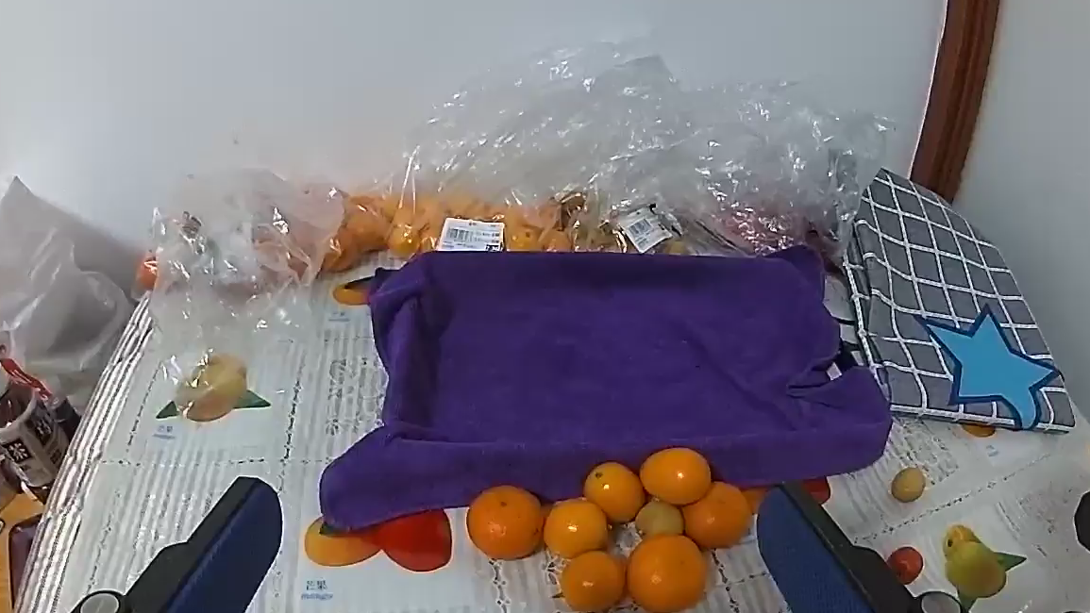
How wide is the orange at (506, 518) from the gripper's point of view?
4.0cm
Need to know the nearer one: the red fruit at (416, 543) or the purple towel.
the red fruit
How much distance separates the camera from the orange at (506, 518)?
28.9cm
